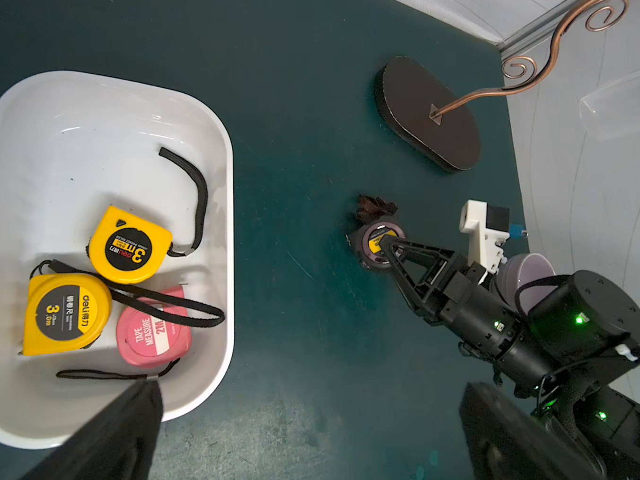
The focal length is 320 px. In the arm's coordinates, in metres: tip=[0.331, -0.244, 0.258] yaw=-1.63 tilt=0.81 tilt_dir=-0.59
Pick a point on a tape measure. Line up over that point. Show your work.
Tape measure: at (69, 299)
Where the gripper would land: (195, 327)
Gap right in the image ≈ -0.096 m
Gap up in the image ≈ 0.024 m
Image right, in the arm's axes = (cos(yaw), sin(yaw)) = (cos(-1.63), sin(-1.63)) = (-0.059, -0.998)
Image up, in the arm's axes = (-sin(yaw), cos(yaw)) = (0.998, -0.059)
Move = gap right × image right + gap up × image up = -0.096 × (-0.059, -0.998) + 0.024 × (0.998, -0.059) = (0.030, 0.094) m
Goal = tip + move = (0.331, -0.244) + (0.030, 0.094) = (0.361, -0.150) m
Distance to move = √(0.030² + 0.094²) = 0.099 m
Lined up before the move (within 0.02 m)? 0.099 ≥ 0.02, so no
